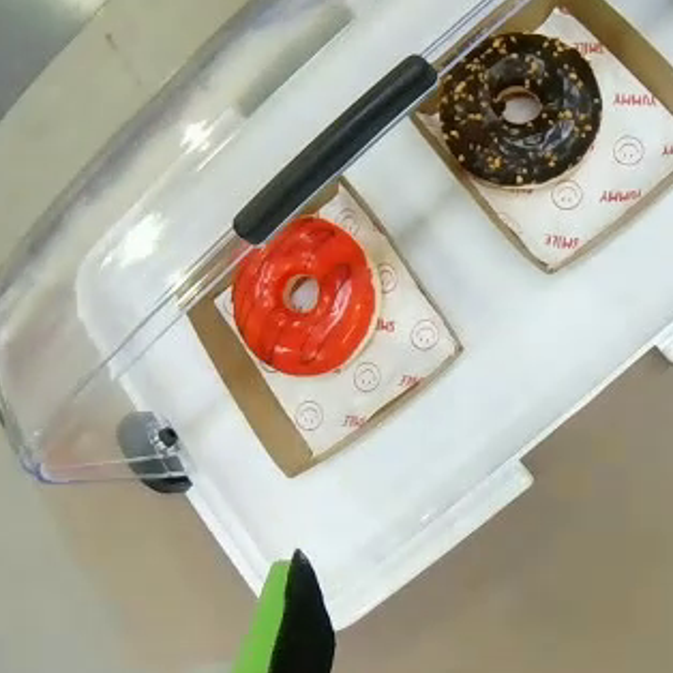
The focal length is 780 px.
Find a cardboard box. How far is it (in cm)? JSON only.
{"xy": [614, 35], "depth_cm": 43.0}
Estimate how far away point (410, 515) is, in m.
0.44
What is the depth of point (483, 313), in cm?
44.7
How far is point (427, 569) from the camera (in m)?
0.45
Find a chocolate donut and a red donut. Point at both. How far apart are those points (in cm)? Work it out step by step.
Chocolate donut: pixel (543, 71), depth ≈ 42.3 cm
Red donut: pixel (305, 292), depth ≈ 44.3 cm
Gap across the image ≈ 18.4 cm
Depth gap = 44.3 - 42.3 = 2.0 cm
Total distance = √(gap across the image² + depth gap²) = √(18.4² + 2.0²) = 18.5 cm
